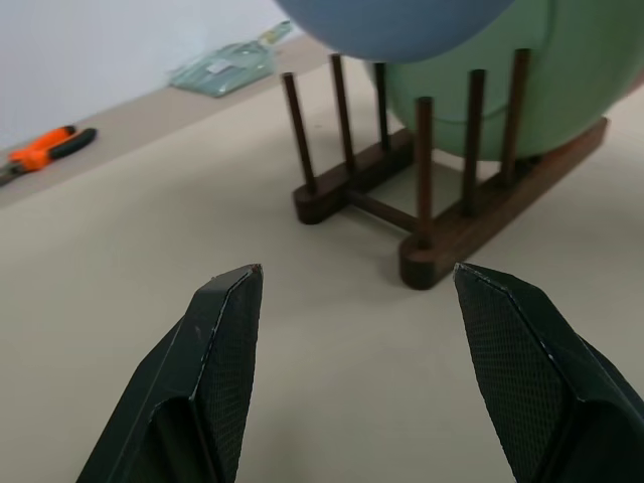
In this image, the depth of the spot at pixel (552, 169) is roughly 24.7 cm.
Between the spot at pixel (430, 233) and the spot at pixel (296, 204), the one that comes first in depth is the spot at pixel (430, 233).
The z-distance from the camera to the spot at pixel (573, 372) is 6.1 cm.
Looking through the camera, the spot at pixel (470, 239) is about 21.1 cm away.
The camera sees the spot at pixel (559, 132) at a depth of 21.9 cm.
